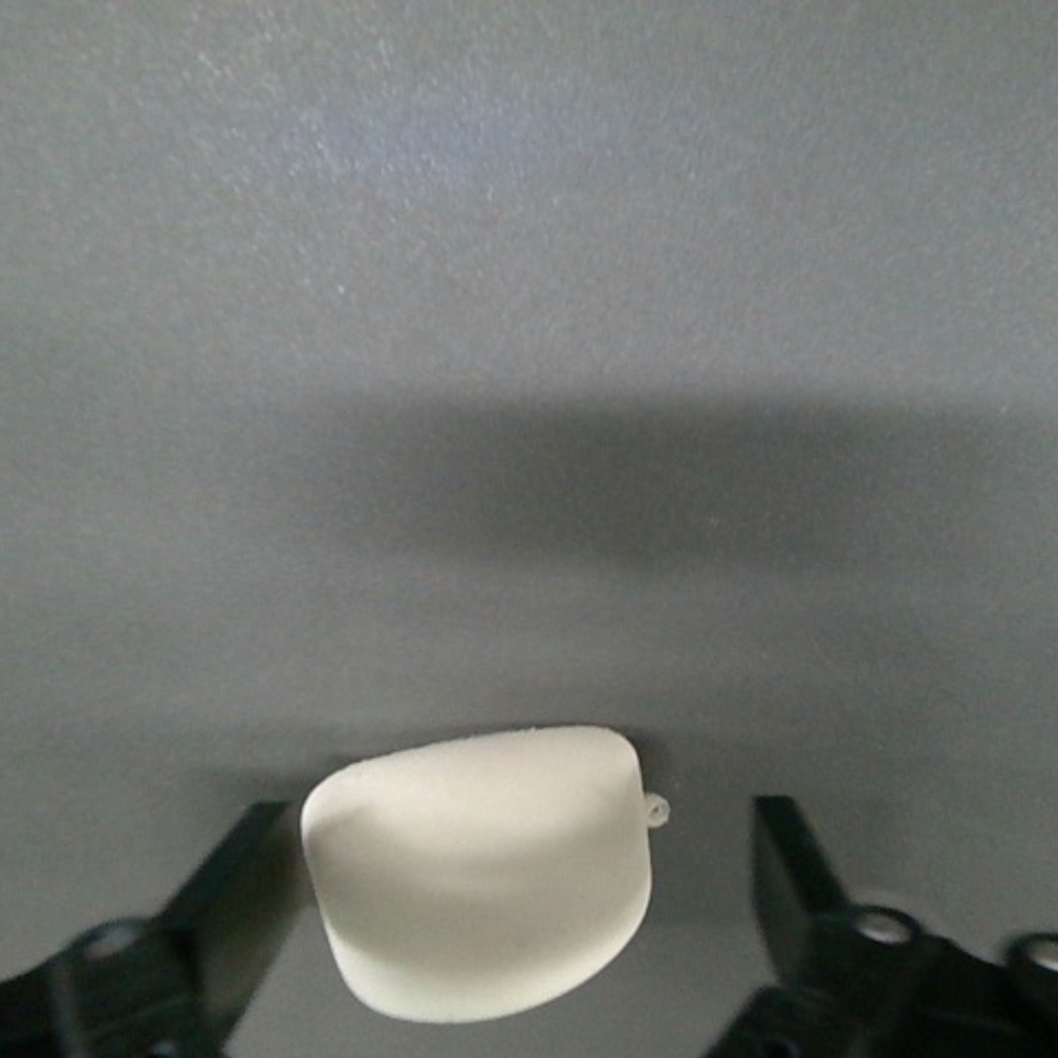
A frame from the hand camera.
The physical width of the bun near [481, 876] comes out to 0.059 m.
